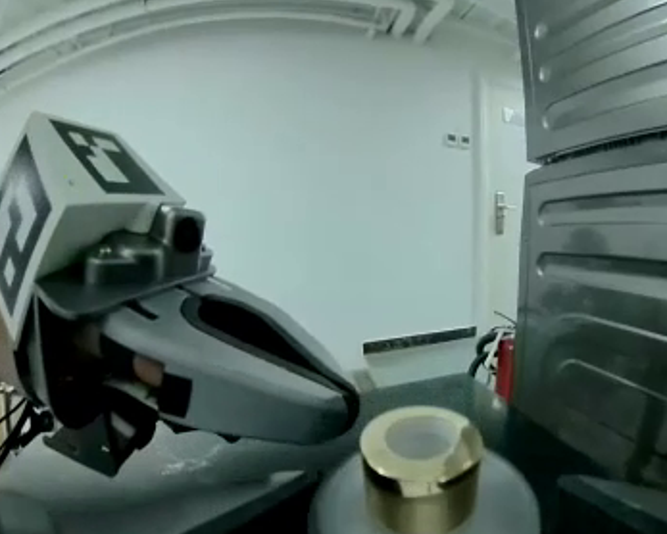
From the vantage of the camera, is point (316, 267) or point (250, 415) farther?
point (316, 267)

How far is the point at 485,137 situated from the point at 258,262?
1.799 m

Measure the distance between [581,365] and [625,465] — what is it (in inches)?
7.17

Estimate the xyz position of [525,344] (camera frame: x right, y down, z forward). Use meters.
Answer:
(0.371, 0.142, 0.472)

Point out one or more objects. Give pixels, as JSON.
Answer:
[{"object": "short shiny gold cap", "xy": [419, 469]}]

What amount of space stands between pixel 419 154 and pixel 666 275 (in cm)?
189.0

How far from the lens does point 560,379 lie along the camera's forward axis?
0.378 meters

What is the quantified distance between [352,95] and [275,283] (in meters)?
1.279

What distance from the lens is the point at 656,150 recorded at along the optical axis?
227 mm

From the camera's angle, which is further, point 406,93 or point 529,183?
point 406,93

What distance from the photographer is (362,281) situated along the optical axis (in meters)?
1.930

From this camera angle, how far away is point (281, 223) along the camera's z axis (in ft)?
6.146

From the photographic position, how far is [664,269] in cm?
21.7

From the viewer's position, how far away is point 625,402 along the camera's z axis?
0.245 metres

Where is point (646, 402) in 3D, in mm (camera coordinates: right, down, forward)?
(409, 163, 211)

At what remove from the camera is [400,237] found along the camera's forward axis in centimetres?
194.9

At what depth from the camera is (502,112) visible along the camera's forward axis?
1.981 m

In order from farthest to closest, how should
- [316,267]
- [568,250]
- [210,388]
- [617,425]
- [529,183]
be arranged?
[316,267], [529,183], [568,250], [617,425], [210,388]
